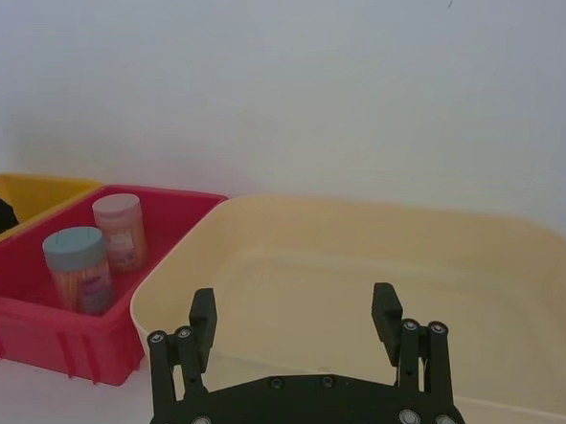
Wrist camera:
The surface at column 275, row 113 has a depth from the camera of 16.5 in.
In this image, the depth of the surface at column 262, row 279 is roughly 16.6 in.
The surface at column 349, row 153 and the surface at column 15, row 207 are 19.3 in apart.
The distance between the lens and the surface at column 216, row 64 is 16.4 in.
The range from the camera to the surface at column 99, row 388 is 11.7 in.
